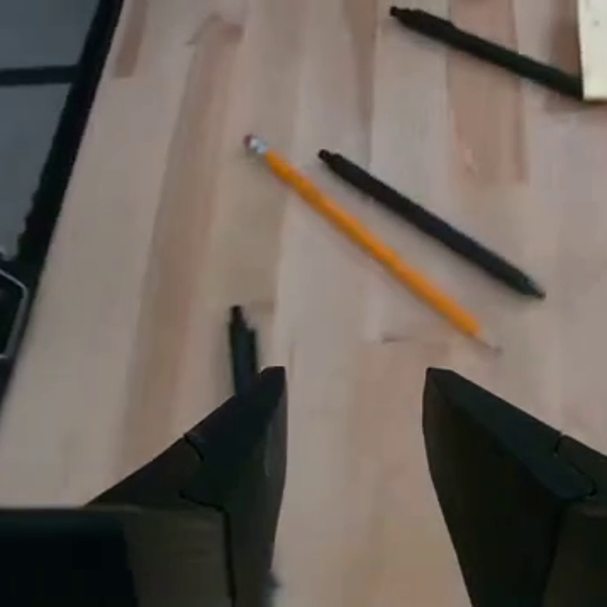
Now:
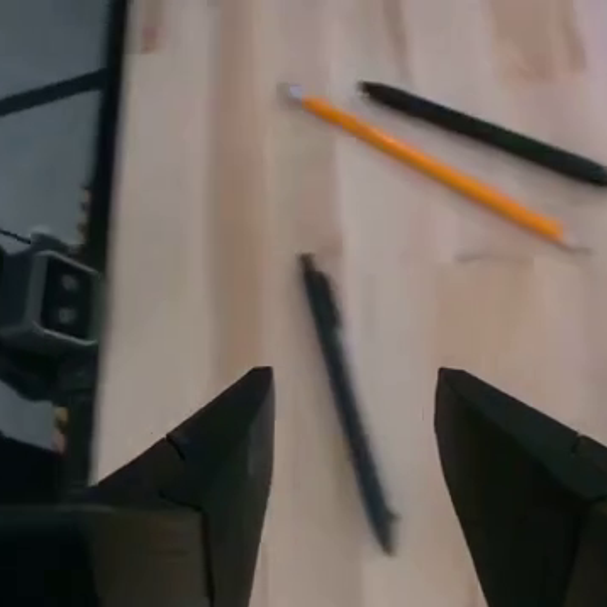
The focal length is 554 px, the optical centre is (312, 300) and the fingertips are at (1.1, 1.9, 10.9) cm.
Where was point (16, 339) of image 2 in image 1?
out of view
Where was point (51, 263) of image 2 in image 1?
out of view
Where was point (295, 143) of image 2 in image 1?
[249, 196]
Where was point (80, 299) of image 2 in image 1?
[1, 311]
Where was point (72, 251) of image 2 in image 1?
[2, 261]
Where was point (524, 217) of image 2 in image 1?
[449, 309]
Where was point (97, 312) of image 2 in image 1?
[18, 327]
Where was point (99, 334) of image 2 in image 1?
[16, 349]
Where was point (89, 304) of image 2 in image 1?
[11, 317]
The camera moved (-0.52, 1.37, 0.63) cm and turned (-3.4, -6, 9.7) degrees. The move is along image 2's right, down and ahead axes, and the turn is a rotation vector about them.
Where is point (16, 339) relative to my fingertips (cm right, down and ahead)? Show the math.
Same point in image 1: out of view, so can't triangulate
Depth by eye ≈ 26.7 cm
Right of the camera = (x - centre x) × depth / focal length = (16 - 312) × 26.7 / 554 = -14.3 cm
Down from the camera = (y - centre y) × depth / focal length = (339 - 300) × 26.7 / 554 = 1.9 cm
Offset = (right, down, depth) - fingertips = (-14.3, 1.9, 26.7) - (1.1, 1.9, 10.9) = (-15.4, 0.0, 15.8) cm
Between the fingers? no
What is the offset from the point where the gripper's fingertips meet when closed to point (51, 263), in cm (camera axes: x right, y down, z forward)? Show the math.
Same point in image 1: out of view, so can't triangulate
Depth by eye ≈ 27.7 cm
Right of the camera = (x - centre x) × depth / focal length = (51 - 312) × 27.7 / 554 = -13.0 cm
Down from the camera = (y - centre y) × depth / focal length = (263 - 300) × 27.7 / 554 = -1.8 cm
Offset = (right, down, depth) - fingertips = (-13.0, -1.8, 27.7) - (1.1, 1.9, 10.9) = (-14.1, -3.7, 16.8) cm
Between the fingers? no
